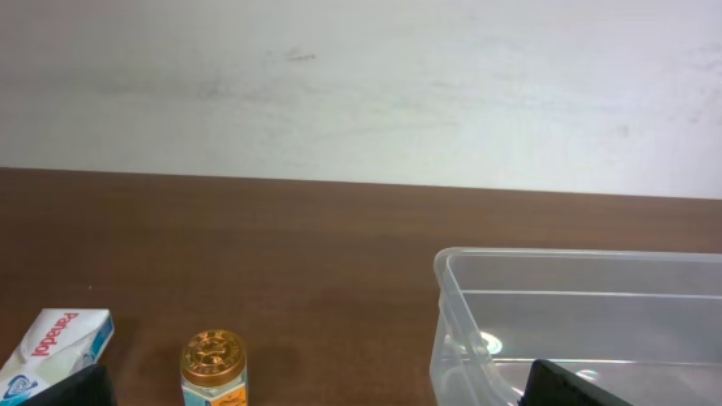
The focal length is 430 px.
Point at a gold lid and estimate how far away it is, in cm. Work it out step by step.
Location: (213, 357)
Endpoints: (182, 359), (246, 359)
Apparent size = 246 - 182 = 64 px
True size ≈ 3.9 cm
Distance = focal length * true size / apparent size = 430 * 3.9 / 64 = 26.2 cm
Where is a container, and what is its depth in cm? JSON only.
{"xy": [628, 315], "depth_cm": 30.9}
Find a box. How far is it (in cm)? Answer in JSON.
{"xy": [68, 334], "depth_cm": 29.2}
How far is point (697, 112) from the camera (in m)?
0.576
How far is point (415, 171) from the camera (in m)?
0.626
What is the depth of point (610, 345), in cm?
32.3
